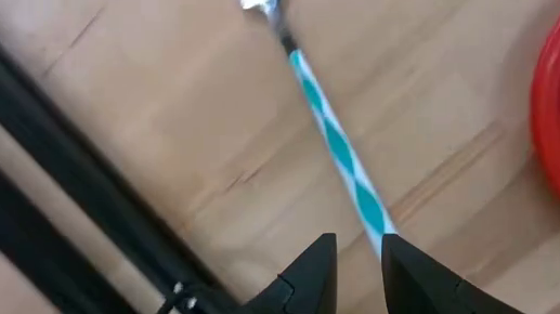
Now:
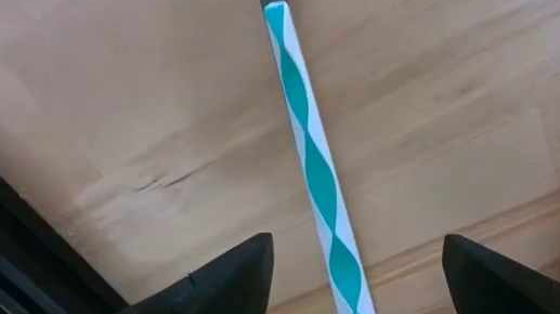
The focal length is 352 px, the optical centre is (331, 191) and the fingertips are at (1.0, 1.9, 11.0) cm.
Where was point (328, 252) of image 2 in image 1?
[356, 198]
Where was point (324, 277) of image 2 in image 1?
[360, 223]
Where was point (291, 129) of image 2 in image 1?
[315, 121]
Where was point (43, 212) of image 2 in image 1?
[170, 221]
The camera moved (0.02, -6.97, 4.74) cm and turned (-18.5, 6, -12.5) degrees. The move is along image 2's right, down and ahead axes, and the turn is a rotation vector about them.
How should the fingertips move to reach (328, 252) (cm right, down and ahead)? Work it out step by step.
In image 1: (356, 198)
Lens distortion: small
Corrected for the turn = (356, 198) rotated by (18.5, -6, 12.5) degrees = (330, 83)
Disparity in y = 83 - 252 = -169 px
Pixels from centre = 83 - 191 = -108 px
Depth = (focal length * move down - pixels from centre * move ahead) / disparity = (352 * (-6.97) - (-108) * 4.74) / (-169) = (-2453.44 - (-511.92)) / (-169) = -1941.52 / (-169) = 11.5 cm
Right of the camera = (x - centre x) * depth / focal length = (328 - 331) * 11.5 / 352 = -0.1 cm
Down from the camera = (y - centre y) * depth / focal length = (252 - 191) * 11.5 / 352 = 2.0 cm
From the fingertips = (right, down, depth) - fingertips = (-0.1, 2.0, 11.5) - (1.0, 1.9, 11.0) = (-1.1, 0.1, 0.5) cm
Between the fingers? yes
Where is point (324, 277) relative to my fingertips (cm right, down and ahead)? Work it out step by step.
In image 1: (360, 223)
Lens distortion: small
Corrected for the turn = (360, 223) rotated by (18.5, -6, 12.5) degrees = (328, 110)
Disparity in y = 110 - 277 = -167 px
Pixels from centre = 110 - 191 = -81 px
Depth = (focal length * move down - pixels from centre * move ahead) / disparity = (352 * (-6.97) - (-81) * 4.74) / (-167) = (-2453.44 - (-383.94)) / (-167) = -2069.5 / (-167) = 12.4 cm
Right of the camera = (x - centre x) * depth / focal length = (324 - 331) * 12.4 / 352 = -0.2 cm
Down from the camera = (y - centre y) * depth / focal length = (277 - 191) * 12.4 / 352 = 3.0 cm
From the fingertips = (right, down, depth) - fingertips = (-0.2, 3.0, 12.4) - (1.0, 1.9, 11.0) = (-1.2, 1.1, 1.4) cm
Between the fingers? maybe
